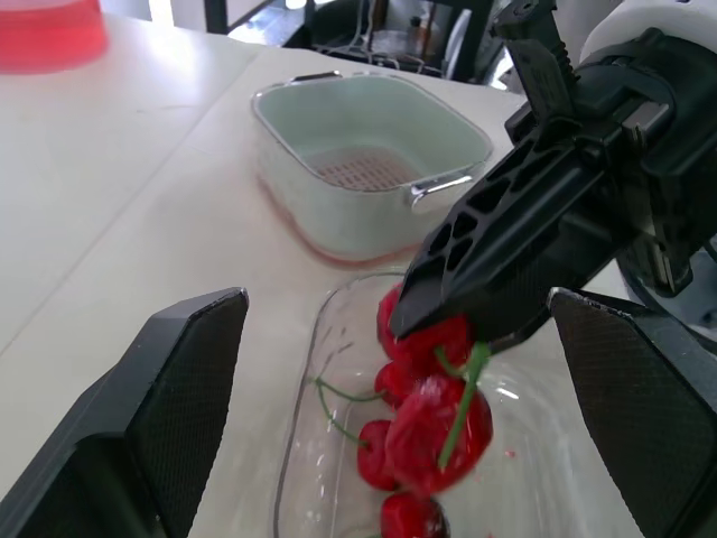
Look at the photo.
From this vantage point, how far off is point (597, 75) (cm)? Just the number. 10.9
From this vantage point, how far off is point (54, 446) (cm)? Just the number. 5.5
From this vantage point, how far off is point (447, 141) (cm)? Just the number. 36.1
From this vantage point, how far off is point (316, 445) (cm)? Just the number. 21.8
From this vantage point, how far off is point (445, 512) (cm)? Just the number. 20.6
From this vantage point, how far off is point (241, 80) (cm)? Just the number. 49.7
